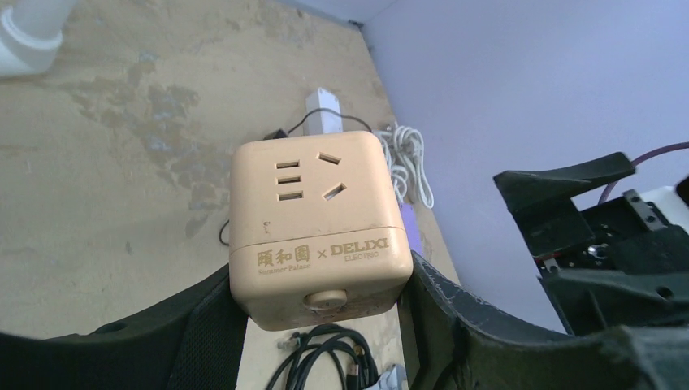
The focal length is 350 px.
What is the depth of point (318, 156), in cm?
12.1
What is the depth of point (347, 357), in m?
0.453
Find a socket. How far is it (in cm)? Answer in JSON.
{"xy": [318, 219], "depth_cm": 10.8}
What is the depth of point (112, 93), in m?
0.328
